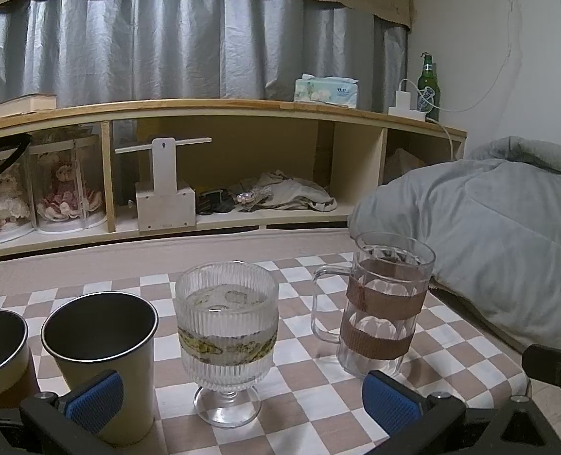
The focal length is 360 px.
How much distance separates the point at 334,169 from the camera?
3.782 ft

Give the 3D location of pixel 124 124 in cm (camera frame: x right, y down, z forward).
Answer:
(-41.7, -29.8, 91.2)

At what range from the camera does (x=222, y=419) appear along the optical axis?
0.260 meters

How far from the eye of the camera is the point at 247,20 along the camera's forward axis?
3.217 ft

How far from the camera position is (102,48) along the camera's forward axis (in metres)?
0.853

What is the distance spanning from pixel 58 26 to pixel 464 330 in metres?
1.151

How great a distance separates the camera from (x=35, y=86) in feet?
2.563

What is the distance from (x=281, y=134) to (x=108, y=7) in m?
0.656

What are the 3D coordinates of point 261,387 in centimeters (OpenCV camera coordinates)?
(-1.5, 14.3, 30.4)

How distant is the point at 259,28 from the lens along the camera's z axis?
3.332ft

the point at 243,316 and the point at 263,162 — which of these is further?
the point at 263,162

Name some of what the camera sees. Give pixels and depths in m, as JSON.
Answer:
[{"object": "grey quilt", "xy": [510, 244], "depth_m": 0.540}, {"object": "ribbed goblet", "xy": [227, 337], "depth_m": 0.218}]

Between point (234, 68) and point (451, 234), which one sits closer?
point (451, 234)

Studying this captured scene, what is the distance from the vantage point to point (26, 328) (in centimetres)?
19.6

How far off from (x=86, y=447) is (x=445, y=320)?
455 mm

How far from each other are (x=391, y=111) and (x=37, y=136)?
0.943m

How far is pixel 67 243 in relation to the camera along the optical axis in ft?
2.240

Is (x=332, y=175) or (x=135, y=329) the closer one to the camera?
(x=135, y=329)
